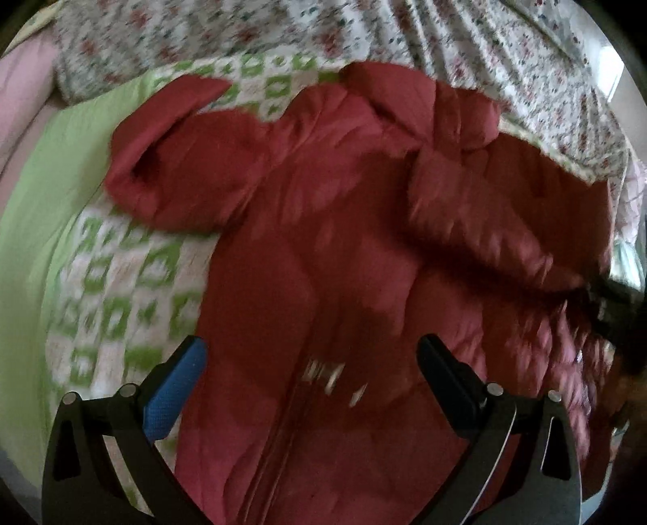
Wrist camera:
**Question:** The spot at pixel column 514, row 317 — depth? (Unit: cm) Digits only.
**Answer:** 16.9

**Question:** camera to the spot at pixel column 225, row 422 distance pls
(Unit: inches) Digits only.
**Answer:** 4.7

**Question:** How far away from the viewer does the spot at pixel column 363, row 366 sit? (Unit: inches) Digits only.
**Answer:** 5.7

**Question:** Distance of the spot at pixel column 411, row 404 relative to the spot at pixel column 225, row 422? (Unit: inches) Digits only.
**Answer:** 4.6

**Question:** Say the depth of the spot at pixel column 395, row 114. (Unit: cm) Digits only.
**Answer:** 26.0

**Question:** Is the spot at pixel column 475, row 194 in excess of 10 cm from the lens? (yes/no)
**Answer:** Yes.

